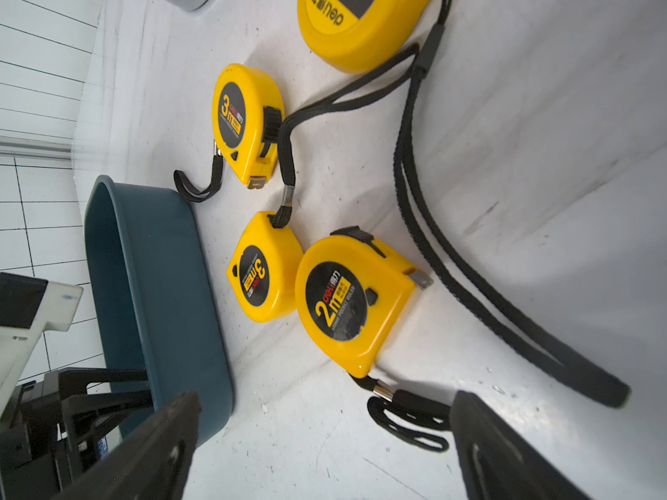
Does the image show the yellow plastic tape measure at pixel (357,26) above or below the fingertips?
above

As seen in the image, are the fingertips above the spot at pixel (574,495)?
yes

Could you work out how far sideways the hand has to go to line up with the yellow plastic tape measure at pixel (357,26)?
1.1cm right

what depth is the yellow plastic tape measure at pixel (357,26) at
around 10.9cm

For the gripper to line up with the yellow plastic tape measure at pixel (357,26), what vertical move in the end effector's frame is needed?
10.9cm up

